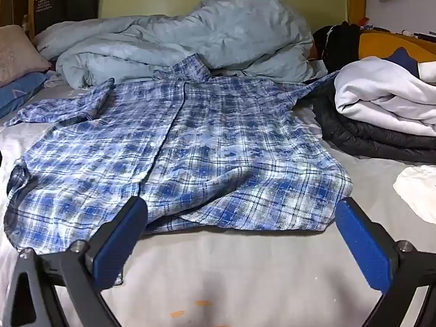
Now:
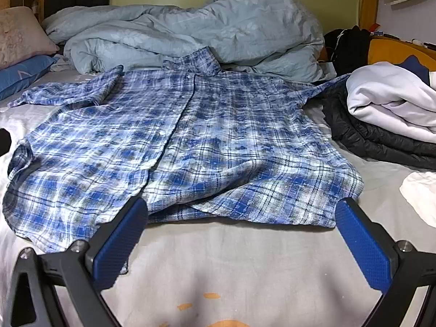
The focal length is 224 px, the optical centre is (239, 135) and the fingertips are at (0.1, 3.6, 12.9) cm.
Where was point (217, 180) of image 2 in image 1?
[203, 190]
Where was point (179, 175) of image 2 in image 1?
[168, 186]
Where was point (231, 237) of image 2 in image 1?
[221, 245]
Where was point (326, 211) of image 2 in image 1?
[314, 215]
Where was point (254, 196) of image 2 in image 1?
[240, 204]
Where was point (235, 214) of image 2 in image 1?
[223, 222]
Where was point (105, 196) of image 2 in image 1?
[99, 210]
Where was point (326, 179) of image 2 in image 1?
[313, 182]
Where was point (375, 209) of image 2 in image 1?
[368, 209]
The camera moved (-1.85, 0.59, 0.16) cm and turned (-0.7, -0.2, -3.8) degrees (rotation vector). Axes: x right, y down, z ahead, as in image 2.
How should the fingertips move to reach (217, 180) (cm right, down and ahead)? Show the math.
Match in image 1: (203, 190)
Lens distortion: small
Without the rotation = (203, 190) rotated by (0.7, 0.2, 3.8) degrees = (200, 185)
Parallax in x = 200 - 217 = -17 px
Pixels from centre = 200 - 239 = -39 px
Depth = (focal length * move right - pixels from centre * move ahead) / parallax = (224 * (-1.85) - (-39) * 0.16) / (-17) = (-414.4 - (-6.24)) / (-17) = -408.16 / (-17) = 24.0 cm
Right of the camera ~ -2.4 cm
Down from the camera ~ 5.0 cm
Offset = (right, down, depth) - fingertips = (-2.4, 5.0, 24.0) - (0.1, 3.6, 12.9) = (-2.5, 1.4, 11.1) cm
Between the fingers? no
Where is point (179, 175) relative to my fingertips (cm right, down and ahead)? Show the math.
Match in image 1: (168, 186)
Lens distortion: too large to triangulate
Depth by eye ~ 28.0 cm
Right of the camera ~ -7.9 cm
Down from the camera ~ 5.3 cm
Offset = (right, down, depth) - fingertips = (-7.9, 5.3, 28.0) - (0.1, 3.6, 12.9) = (-8.0, 1.7, 15.1) cm
Between the fingers? no
